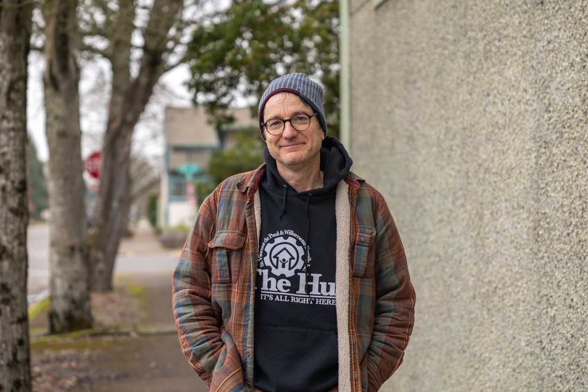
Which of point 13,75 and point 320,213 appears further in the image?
point 13,75

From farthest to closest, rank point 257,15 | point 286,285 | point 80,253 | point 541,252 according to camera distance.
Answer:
point 80,253, point 257,15, point 541,252, point 286,285

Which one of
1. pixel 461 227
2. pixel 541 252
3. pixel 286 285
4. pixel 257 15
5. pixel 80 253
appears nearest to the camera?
pixel 286 285

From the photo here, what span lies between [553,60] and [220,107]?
20.8ft

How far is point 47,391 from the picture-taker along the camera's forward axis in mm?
5930

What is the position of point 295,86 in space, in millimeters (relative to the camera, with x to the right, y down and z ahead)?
(5, -382, 2305)

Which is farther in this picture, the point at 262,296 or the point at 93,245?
the point at 93,245

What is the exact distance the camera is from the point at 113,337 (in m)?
8.61

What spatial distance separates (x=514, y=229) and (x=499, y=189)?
237 millimetres

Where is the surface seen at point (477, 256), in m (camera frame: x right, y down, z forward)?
(0.92, 0.31, 3.30)

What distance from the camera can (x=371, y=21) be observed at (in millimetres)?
5145

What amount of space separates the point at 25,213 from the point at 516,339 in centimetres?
362

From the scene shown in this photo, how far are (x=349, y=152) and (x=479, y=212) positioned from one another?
247 cm

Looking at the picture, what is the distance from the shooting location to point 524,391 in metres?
2.82

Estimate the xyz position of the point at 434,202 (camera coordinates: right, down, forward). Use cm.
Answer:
(83, 4, 389)

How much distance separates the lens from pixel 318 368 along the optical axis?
222 cm

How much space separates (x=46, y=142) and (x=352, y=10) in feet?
17.3

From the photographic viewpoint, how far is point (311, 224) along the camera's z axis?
2320 millimetres

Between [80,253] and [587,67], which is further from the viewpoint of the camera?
[80,253]

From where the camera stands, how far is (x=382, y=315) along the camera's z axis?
237cm

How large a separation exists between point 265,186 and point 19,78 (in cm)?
326

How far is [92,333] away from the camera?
28.9ft

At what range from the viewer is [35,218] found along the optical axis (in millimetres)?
67500
